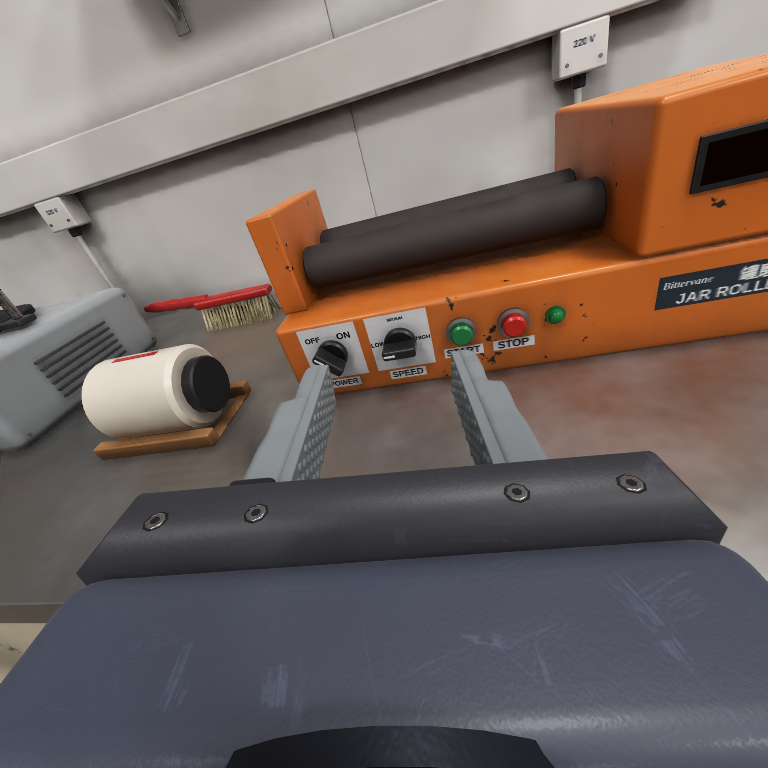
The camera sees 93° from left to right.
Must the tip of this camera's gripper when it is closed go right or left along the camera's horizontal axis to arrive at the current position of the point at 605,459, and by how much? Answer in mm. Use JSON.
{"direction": "right", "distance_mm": 41}

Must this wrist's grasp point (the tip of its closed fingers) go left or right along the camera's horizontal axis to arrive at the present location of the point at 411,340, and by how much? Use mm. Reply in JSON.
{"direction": "right", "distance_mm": 24}

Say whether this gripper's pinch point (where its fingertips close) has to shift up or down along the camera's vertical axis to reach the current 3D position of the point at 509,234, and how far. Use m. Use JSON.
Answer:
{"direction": "up", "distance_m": 0.149}

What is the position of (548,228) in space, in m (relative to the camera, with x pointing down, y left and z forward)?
(-0.156, -0.165, 0.365)

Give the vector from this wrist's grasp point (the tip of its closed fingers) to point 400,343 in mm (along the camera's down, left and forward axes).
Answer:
(-38, -13, 202)

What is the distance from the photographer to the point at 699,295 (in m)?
0.325

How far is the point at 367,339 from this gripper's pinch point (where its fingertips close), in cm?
22.6

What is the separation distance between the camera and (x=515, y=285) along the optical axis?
1.112 ft

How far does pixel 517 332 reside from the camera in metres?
0.348

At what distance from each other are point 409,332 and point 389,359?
0.113 ft

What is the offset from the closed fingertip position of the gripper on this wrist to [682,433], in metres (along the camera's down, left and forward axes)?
(0.040, -0.221, 0.111)

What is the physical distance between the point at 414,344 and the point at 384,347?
3.1 centimetres

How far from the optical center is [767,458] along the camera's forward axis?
24.3cm

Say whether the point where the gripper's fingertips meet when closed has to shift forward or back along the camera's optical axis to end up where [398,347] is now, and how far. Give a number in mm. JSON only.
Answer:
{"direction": "forward", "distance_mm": 196}

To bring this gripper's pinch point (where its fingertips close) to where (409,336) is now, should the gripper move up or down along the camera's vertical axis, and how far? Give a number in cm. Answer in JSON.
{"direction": "up", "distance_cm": 4.5}

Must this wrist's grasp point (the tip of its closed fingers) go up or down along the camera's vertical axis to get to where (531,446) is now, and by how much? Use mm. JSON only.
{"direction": "down", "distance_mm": 20}

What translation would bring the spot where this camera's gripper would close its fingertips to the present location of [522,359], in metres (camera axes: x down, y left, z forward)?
(-0.023, -0.141, 0.217)

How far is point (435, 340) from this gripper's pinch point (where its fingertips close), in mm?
224

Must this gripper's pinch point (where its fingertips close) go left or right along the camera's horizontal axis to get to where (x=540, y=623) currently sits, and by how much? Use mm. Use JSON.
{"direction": "right", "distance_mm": 17}

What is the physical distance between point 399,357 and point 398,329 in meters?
0.030
